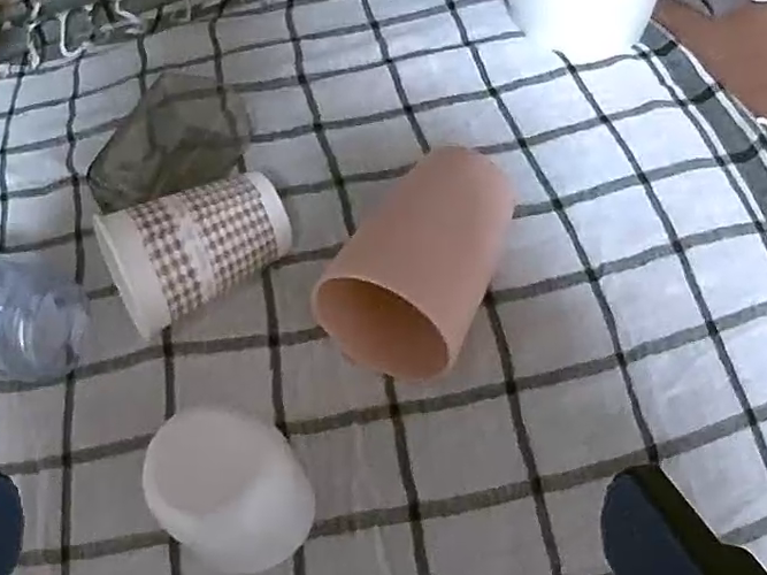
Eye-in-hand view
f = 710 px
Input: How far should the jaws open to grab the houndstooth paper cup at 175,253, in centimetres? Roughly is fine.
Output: 6 cm.
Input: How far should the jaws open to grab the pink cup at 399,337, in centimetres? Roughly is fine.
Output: 7 cm.
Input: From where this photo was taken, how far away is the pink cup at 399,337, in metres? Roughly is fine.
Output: 0.36 m.
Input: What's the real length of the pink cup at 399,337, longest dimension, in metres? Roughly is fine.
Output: 0.12 m.
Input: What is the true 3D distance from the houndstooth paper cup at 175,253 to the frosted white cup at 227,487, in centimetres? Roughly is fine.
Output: 13 cm.
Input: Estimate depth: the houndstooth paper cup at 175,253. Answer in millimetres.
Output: 355 mm.
